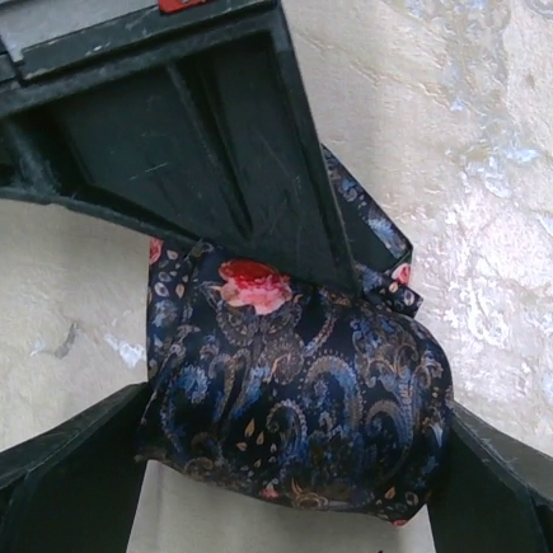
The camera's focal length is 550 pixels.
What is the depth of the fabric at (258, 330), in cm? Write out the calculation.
Actual size ≈ 6.9 cm
Opposite edges: (148, 324), (436, 342)
Size in the image = √((436 − 148)² + (342 − 324)²) = 289 px
Depth = focal length × actual size ÷ size in the image = 550 × 6.9 ÷ 289 = 13.1 cm
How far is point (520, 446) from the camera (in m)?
0.101
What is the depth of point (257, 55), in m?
0.111
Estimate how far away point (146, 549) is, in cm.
15.9
